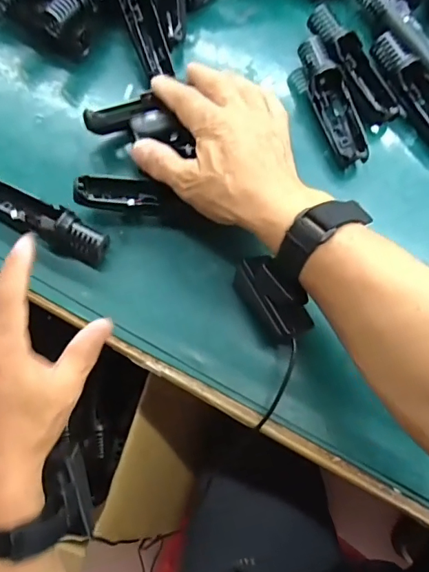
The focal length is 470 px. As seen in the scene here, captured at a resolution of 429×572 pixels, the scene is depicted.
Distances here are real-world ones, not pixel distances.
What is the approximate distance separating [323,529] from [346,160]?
402 millimetres

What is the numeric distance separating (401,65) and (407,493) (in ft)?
1.207

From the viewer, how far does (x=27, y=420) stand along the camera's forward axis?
29.3 centimetres

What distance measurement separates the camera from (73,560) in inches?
38.66

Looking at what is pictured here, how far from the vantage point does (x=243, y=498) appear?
1.781 ft

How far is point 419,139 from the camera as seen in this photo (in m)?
0.473

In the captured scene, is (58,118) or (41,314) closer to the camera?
(41,314)

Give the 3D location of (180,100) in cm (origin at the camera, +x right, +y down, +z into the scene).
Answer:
(-2.8, -14.1, 37.8)

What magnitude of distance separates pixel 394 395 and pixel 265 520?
0.308 m

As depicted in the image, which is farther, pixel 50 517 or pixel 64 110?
pixel 64 110

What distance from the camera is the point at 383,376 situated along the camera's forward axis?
1.007 ft

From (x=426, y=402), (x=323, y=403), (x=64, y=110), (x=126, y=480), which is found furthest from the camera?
(x=126, y=480)

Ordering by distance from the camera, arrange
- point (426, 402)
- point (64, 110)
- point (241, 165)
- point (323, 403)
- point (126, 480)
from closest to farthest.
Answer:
point (426, 402), point (241, 165), point (323, 403), point (64, 110), point (126, 480)

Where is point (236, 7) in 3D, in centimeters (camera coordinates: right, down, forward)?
(1.9, -27.1, 49.9)

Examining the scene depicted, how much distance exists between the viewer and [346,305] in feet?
1.038

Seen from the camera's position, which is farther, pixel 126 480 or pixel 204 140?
pixel 126 480

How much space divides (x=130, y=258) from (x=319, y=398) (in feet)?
0.661

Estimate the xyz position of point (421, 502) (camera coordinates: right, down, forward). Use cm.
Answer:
(16.2, 17.1, 36.8)

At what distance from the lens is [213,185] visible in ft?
1.155

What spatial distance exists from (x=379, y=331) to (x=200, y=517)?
0.372m

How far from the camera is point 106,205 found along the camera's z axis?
0.382 meters

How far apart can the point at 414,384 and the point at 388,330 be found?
1.40 inches

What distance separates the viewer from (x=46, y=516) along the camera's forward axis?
0.302 m
